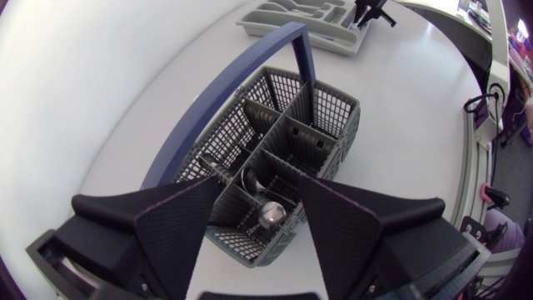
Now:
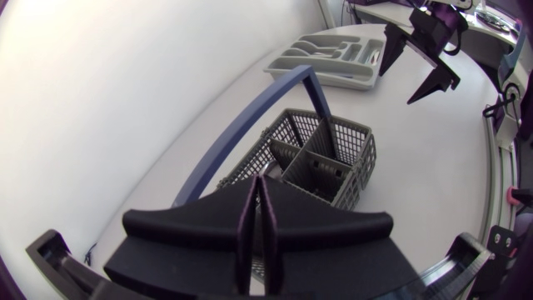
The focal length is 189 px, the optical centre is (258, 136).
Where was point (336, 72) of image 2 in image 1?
[317, 32]
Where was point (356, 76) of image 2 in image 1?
[338, 39]
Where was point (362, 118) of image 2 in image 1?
[343, 86]
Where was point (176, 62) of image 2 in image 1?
[142, 13]
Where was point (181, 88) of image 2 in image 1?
[145, 41]
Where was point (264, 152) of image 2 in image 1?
[237, 113]
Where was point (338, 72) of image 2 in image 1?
[319, 32]
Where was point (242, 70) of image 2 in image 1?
[212, 22]
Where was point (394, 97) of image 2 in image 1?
[377, 67]
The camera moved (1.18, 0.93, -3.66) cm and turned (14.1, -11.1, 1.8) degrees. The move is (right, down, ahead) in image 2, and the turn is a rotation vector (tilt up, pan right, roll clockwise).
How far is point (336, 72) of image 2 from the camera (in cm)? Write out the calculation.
Same point in image 1: (317, 32)
Lens distortion: too large to triangulate
Depth by eye ≈ 50.4 cm
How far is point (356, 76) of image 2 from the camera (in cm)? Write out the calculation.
Same point in image 1: (338, 39)
Lens distortion: too large to triangulate
Depth by eye ≈ 46.1 cm
